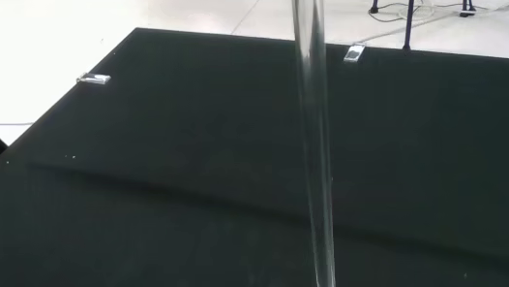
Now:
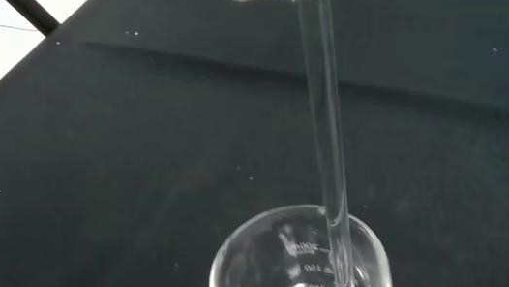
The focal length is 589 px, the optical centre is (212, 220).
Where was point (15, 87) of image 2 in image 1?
out of view
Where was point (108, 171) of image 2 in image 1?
[58, 266]
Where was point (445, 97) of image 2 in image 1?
[299, 213]
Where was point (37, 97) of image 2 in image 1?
out of view
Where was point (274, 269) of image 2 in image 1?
out of view
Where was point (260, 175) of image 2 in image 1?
[175, 267]
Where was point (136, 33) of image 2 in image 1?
[74, 156]
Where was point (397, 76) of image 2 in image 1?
[268, 197]
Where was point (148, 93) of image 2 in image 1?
[87, 205]
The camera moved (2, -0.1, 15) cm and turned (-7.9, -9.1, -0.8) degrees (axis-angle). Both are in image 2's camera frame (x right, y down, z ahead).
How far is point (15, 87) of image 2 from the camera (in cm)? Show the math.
Same point in image 1: out of view, so can't triangulate
Estimated depth: about 52.6 cm
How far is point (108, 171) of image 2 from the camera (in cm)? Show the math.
Same point in image 1: (58, 266)
Lens distortion: small
Corrected for the turn = (58, 266) rotated by (7.9, 9.1, 0.8) degrees = (155, 183)
Shift in x = 155 - 108 = 47 px
Pixels from centre = 155 - 212 = -57 px
Depth = (focal length * move right - pixels from centre * move ahead) / shift = (589 * 2 - (-57) * 15) / 47 = (1178 - (-855)) / 47 = 2033 / 47 = 43.3 cm
